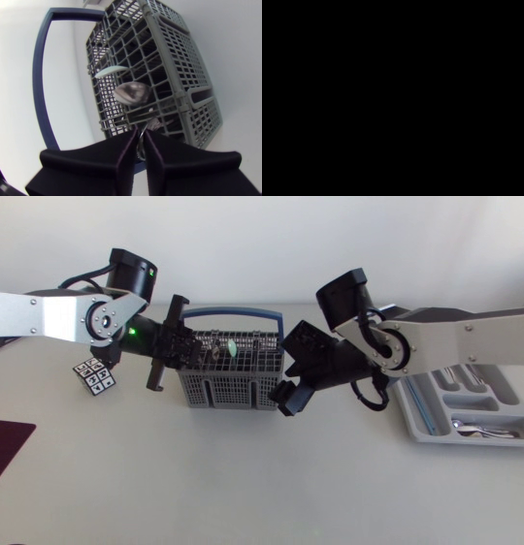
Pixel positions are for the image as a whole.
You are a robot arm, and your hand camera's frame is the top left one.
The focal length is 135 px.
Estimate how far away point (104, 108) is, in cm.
20.1
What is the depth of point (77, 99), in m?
0.570
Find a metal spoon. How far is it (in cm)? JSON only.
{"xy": [132, 92], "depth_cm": 12.3}
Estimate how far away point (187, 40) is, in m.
0.174
